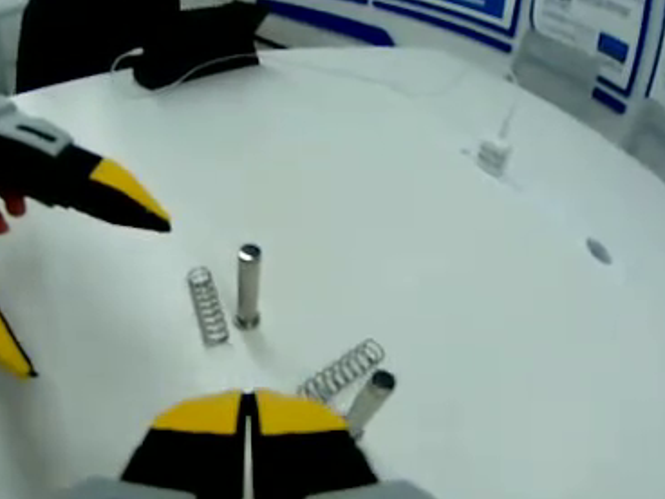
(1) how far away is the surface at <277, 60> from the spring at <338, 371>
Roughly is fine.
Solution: 63 centimetres
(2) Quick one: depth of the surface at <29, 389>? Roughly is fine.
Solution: 15 centimetres
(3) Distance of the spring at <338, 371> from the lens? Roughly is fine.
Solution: 21 centimetres
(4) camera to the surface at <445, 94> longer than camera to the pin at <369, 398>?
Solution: Yes
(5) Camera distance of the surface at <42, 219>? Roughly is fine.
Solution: 25 centimetres
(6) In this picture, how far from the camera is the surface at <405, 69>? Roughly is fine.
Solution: 74 centimetres
